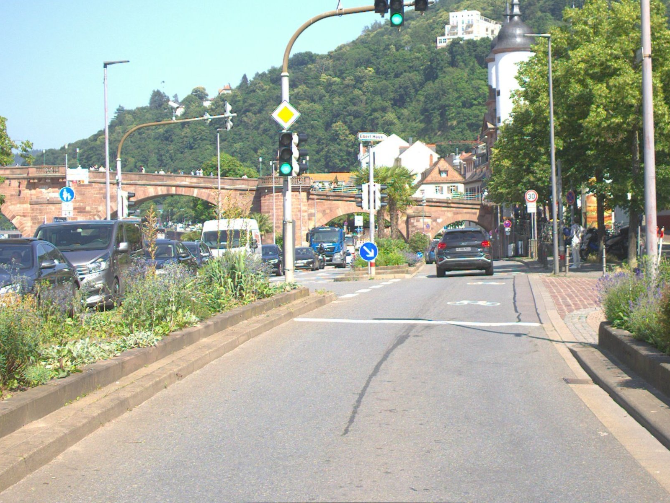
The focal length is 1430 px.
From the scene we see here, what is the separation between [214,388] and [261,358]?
2.79 meters

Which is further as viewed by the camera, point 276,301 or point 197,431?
point 276,301

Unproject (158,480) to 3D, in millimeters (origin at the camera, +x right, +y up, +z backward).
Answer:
(-1043, -1345, -8491)

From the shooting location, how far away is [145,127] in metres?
48.3

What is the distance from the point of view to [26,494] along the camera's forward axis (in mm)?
8062

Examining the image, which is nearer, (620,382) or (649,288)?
(620,382)

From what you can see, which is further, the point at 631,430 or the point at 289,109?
the point at 289,109

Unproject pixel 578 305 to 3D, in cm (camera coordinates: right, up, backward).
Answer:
(425, -94, -2508)

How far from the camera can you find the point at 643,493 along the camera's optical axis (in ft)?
26.8

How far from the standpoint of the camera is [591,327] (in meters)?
20.2

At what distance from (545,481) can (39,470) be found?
9.80 ft

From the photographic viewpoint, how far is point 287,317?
2057 cm

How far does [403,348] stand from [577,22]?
36.2 m

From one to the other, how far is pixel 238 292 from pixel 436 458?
11.7 m

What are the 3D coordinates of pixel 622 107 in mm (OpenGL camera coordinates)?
(8867, 4397, -44131)

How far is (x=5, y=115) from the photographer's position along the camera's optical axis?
130ft

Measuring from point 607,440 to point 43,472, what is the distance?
4.01 m

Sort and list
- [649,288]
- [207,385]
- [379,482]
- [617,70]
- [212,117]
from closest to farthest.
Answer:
1. [379,482]
2. [207,385]
3. [649,288]
4. [617,70]
5. [212,117]

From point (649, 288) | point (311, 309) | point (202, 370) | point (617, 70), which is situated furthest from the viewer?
point (617, 70)

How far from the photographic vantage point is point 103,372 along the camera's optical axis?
11.9 metres

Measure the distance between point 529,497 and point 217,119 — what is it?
133 feet

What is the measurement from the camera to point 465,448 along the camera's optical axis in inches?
384

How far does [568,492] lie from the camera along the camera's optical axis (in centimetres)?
822
